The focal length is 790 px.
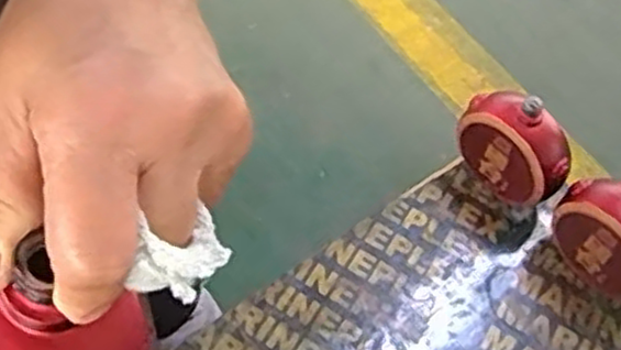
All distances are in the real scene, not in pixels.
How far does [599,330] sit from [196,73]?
31.25 inches

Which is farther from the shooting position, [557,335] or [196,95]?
[557,335]

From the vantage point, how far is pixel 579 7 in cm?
133.7

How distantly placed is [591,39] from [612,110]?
139mm

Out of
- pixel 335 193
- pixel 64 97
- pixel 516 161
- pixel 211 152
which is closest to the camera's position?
pixel 64 97

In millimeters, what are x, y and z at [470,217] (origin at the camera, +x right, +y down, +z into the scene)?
(198, 52, 972)

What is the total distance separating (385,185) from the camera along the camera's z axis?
1170mm

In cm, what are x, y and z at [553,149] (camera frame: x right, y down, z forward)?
(27.7, -3.0, 89.5)

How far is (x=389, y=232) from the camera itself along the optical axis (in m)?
0.952

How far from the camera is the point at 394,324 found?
35.22 inches

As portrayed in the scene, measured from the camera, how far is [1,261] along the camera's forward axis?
0.230 metres

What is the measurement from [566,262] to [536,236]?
0.046 m

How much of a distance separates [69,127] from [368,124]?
1.018 metres

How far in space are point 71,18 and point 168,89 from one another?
3.7cm

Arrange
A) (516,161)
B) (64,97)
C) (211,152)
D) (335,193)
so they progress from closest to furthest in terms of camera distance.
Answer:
(64,97) → (211,152) → (516,161) → (335,193)

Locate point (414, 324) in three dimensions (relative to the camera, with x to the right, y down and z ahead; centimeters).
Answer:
(11.8, 16.8, 89.8)

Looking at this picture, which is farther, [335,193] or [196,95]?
[335,193]

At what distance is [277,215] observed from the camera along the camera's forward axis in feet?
3.772

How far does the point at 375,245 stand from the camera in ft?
3.084

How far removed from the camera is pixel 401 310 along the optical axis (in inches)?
35.57

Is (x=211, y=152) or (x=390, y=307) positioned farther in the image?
(x=390, y=307)

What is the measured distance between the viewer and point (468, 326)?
0.901 m

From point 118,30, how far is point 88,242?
64mm
